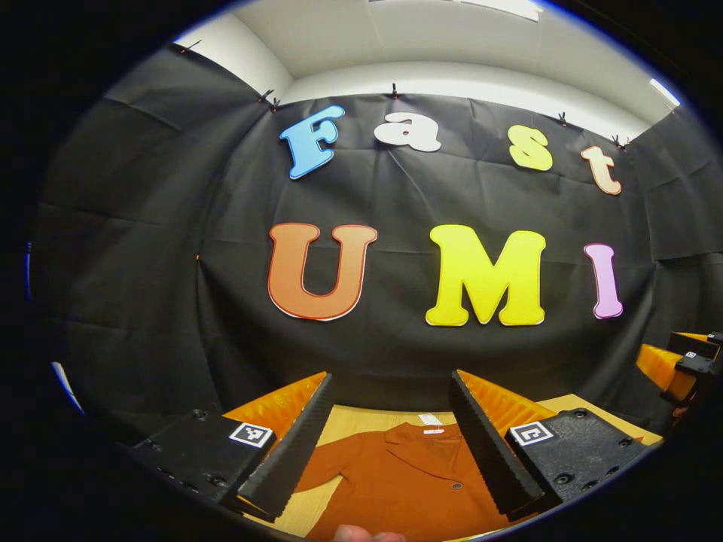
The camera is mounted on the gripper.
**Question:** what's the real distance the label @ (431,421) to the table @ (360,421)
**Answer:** Close to 7.6 inches.

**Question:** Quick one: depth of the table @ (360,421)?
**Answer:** Roughly 20.9 inches from the viewpoint.

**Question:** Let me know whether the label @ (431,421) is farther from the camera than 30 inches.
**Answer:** no

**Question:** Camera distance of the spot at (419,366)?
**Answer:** 21.7 inches, roughly.

